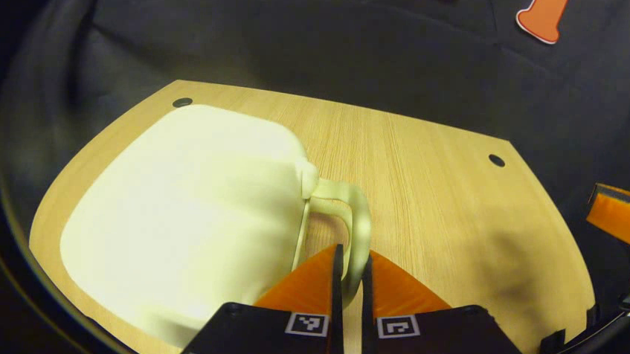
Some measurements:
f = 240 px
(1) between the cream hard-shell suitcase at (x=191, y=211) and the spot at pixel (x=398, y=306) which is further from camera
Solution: the cream hard-shell suitcase at (x=191, y=211)
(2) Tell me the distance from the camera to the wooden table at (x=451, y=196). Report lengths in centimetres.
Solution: 41.4 cm
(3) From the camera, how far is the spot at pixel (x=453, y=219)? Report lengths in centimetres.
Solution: 37.1 cm
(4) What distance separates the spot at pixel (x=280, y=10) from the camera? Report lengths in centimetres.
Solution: 42.0 cm
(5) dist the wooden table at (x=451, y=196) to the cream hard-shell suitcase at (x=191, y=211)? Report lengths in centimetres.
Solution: 44.0 cm
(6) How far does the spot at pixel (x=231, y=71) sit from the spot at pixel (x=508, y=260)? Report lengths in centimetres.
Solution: 83.0 cm
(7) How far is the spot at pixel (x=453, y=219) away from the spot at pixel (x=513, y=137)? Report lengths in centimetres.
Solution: 51.0 cm
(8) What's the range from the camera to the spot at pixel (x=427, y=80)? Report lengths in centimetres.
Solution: 49.7 cm
